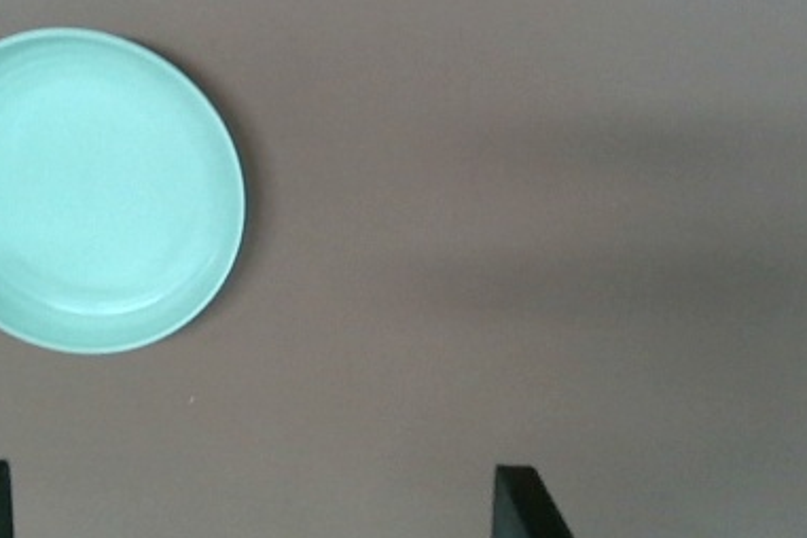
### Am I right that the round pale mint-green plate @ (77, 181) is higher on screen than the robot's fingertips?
yes

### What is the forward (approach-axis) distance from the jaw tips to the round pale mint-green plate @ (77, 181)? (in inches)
13.5 inches

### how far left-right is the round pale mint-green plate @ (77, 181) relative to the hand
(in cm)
13.1 centimetres to the left

